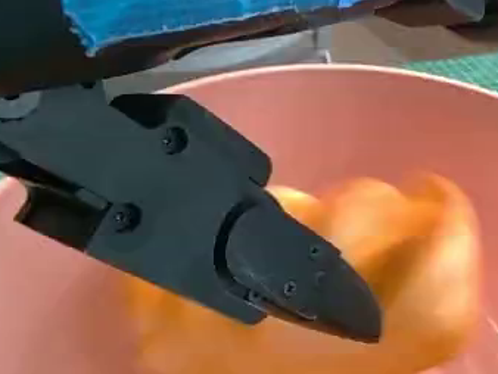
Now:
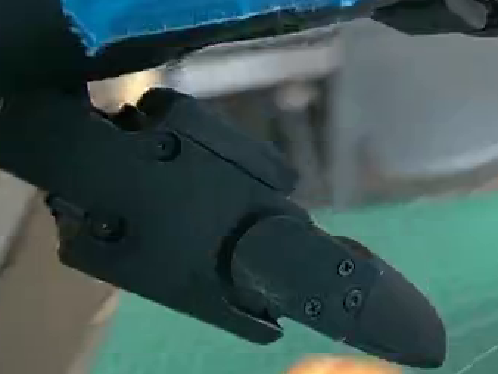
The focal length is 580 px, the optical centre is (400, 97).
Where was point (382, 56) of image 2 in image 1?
out of view
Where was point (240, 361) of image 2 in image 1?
out of view
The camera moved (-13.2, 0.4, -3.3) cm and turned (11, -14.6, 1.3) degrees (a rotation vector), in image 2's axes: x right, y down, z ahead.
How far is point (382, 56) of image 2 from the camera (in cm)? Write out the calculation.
In image 1: out of view, so can't triangulate
Estimated depth: about 88.2 cm
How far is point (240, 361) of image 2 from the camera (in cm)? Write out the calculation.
In image 1: out of view, so can't triangulate
Estimated depth: about 29.4 cm
